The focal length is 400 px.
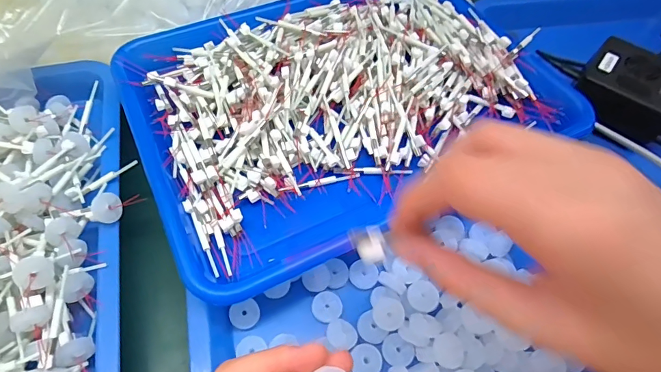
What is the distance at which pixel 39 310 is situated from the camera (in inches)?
9.26

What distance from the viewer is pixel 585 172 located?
0.14m

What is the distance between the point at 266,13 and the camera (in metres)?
0.35

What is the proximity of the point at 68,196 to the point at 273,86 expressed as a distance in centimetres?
17.8

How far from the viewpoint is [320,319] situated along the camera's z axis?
0.921 ft

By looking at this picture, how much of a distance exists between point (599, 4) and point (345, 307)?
49.2cm

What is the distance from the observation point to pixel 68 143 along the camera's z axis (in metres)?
0.29

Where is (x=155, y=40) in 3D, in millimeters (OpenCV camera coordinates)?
(-152, -126, 337)

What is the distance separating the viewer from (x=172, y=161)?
29.1cm

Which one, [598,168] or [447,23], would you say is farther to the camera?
[447,23]

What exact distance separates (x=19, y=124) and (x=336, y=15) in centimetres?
28.4

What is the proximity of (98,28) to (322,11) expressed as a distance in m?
0.20

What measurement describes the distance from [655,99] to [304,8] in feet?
1.02

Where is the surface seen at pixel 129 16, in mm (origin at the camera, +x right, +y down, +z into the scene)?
(-184, -155, 355)

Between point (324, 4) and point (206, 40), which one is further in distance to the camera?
point (324, 4)

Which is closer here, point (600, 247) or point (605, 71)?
point (600, 247)

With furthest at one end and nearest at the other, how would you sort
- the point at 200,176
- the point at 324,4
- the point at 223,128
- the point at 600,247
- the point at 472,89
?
the point at 324,4, the point at 472,89, the point at 223,128, the point at 200,176, the point at 600,247

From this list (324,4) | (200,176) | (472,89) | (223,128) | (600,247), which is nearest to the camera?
(600,247)

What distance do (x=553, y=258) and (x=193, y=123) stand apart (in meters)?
0.26

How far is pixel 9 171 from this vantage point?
0.977 ft

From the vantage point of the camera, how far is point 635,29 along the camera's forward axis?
1.620 ft

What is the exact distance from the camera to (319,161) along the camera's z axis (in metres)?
0.30

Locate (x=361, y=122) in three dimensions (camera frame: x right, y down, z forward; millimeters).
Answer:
(24, -51, 321)
